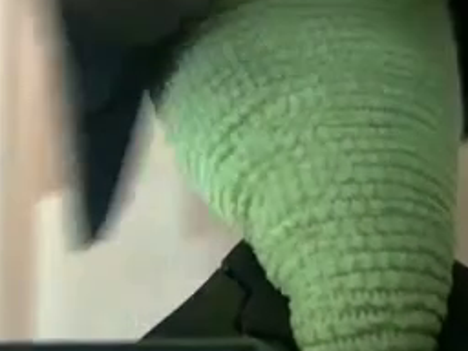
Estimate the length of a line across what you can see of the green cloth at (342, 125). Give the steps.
Real size ≈ 4.1 cm
Edges: (165, 125), (461, 125)
Size in pixels = 461 − 165 = 296 px
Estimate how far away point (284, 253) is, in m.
0.070
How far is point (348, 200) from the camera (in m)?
0.070
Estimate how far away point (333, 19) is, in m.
0.077
